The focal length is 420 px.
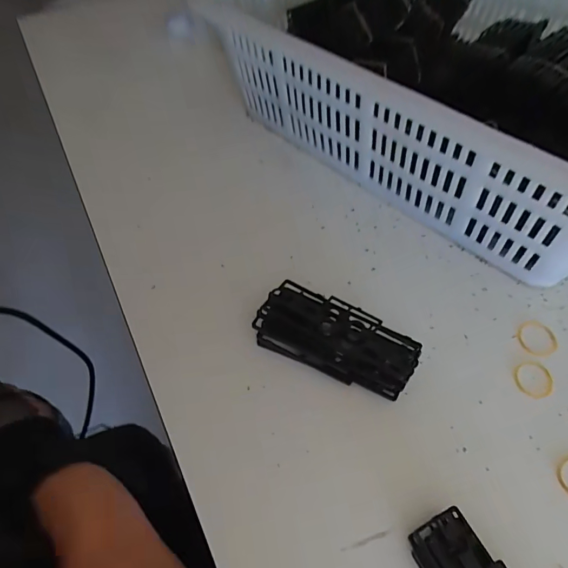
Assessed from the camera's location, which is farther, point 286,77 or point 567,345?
point 286,77

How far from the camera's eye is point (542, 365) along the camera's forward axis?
1.124 ft

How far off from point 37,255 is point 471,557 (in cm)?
141.8

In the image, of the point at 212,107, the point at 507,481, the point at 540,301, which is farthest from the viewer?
the point at 212,107

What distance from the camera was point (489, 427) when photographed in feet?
1.034

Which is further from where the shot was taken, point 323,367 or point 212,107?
point 212,107

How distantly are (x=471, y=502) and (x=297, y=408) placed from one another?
0.142m

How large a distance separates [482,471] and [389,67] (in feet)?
1.224

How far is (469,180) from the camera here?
35.3cm

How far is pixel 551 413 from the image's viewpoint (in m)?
0.320

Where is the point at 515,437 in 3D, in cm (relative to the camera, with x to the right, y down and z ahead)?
(16.9, 11.2, 30.9)

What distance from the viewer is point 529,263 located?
0.367m

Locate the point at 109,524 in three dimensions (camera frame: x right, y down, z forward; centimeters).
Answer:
(-9.8, 13.6, 23.8)

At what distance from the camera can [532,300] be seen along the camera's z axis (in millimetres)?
381

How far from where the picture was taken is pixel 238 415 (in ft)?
1.196

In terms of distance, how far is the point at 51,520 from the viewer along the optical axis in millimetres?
234

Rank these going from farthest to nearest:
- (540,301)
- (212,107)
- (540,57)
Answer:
(212,107), (540,57), (540,301)

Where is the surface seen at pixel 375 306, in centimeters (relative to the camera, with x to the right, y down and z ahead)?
(8.3, 2.0, 38.5)

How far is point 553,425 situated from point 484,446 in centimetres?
5.6

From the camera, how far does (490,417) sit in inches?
12.57

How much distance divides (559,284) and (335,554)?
308mm

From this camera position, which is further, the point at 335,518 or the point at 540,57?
the point at 540,57

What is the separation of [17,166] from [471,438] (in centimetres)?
127.5
